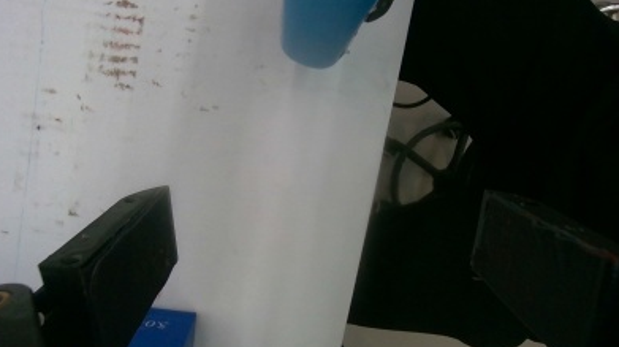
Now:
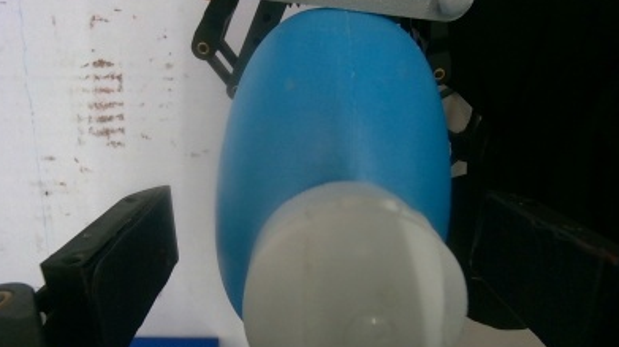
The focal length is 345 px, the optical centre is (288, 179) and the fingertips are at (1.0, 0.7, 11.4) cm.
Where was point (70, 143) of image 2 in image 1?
[76, 78]
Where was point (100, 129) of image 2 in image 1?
[111, 68]
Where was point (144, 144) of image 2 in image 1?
[154, 91]
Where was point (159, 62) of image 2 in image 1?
[183, 12]
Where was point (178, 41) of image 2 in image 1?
out of view
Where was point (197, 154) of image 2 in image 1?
[206, 109]
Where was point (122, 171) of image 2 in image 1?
[125, 116]
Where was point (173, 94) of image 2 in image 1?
[192, 45]
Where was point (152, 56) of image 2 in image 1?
[178, 5]
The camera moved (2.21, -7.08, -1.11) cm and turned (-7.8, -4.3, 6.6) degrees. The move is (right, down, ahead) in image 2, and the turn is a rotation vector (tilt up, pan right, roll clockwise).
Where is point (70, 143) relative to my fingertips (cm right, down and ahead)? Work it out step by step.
Same point in image 1: (76, 78)
Lens distortion: small
With the camera's turn undone = (76, 78) rotated by (7.8, 4.3, -6.6) degrees = (89, 55)
Shift in y = 55 - 143 = -88 px
Pixels from centre = 55 - 179 = -124 px
Depth = (focal length * move down - pixels from centre * move ahead) / shift = (345 * (-7.08) - (-124) * (-1.11)) / (-88) = (-2442.6 - 137.64) / (-88) = -2580.24 / (-88) = 29.3 cm
Right of the camera ≈ -18.7 cm
Down from the camera ≈ -3.1 cm
From the fingertips = (right, down, depth) - fingertips = (-18.7, -3.1, 29.3) - (1.0, 0.7, 11.4) = (-19.7, -3.8, 17.9) cm
If I closed now, would that point be between the fingertips? no
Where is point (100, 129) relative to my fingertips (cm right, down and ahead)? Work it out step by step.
Same point in image 1: (111, 68)
Lens distortion: small
With the camera's turn undone = (111, 68) rotated by (7.8, 4.3, -6.6) degrees = (120, 39)
Shift in y = 39 - 129 = -90 px
Pixels from centre = 39 - 179 = -140 px
Depth = (focal length * move down - pixels from centre * move ahead) / shift = (345 * (-7.08) - (-140) * (-1.11)) / (-90) = (-2442.6 - 155.4) / (-90) = -2598 / (-90) = 28.9 cm
Right of the camera = (x - centre x) * depth / focal length = (100 - 288) * 28.9 / 345 = -15.7 cm
Down from the camera = (y - centre y) * depth / focal length = (129 - 179) * 28.9 / 345 = -4.2 cm
From the fingertips = (right, down, depth) - fingertips = (-15.7, -4.2, 28.9) - (1.0, 0.7, 11.4) = (-16.7, -4.9, 17.5) cm
If I closed now, would that point be between the fingertips? no
